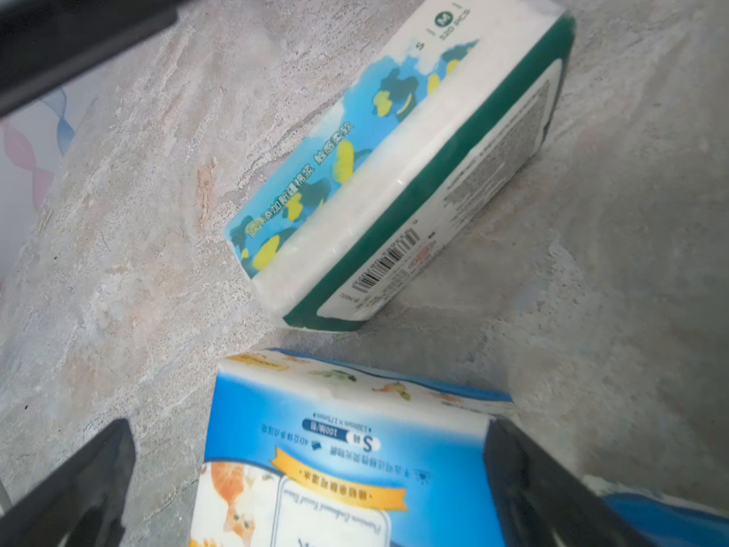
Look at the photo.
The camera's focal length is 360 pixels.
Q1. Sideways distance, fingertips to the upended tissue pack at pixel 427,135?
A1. right 4.1 cm

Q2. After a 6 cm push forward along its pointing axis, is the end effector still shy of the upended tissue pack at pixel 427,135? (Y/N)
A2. Y

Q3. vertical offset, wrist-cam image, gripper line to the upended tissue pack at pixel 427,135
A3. up 5.9 cm

